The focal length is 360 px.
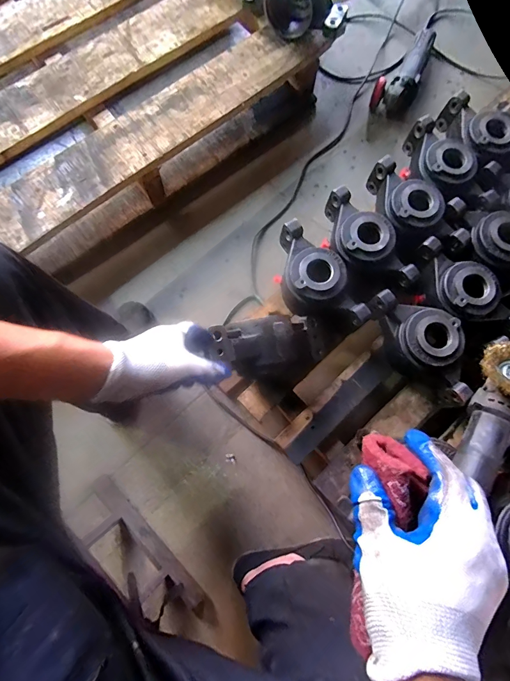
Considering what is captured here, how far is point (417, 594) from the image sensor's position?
0.725ft

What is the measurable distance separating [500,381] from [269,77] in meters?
0.816

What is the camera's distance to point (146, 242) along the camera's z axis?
861 millimetres

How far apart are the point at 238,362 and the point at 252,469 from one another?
0.297 m

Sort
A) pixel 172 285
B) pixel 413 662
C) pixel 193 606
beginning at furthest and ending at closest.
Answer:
pixel 172 285, pixel 193 606, pixel 413 662

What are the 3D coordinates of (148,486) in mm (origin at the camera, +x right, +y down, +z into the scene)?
(-218, 299, 744)

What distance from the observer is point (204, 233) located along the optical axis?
0.874 meters

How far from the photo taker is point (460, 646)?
214 mm

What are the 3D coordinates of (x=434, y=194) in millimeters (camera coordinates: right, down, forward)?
(334, -272, 677)

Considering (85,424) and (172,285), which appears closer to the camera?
(85,424)

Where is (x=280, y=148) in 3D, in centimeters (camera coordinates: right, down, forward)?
(6.5, -49.2, 93.0)

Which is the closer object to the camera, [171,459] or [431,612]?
[431,612]

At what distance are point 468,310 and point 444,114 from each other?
1.531 ft

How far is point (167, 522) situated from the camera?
2.407 feet

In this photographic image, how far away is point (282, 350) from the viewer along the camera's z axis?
587mm

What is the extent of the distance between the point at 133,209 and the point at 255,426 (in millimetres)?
580

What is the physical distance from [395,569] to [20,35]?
1261 mm

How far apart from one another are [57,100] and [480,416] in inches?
41.07

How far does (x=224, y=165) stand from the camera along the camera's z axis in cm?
89.7

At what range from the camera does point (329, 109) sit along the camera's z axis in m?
0.963

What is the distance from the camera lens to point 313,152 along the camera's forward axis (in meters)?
0.934

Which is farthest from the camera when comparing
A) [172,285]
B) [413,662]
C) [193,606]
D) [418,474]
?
[172,285]

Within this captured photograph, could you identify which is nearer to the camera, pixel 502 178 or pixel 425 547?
pixel 425 547
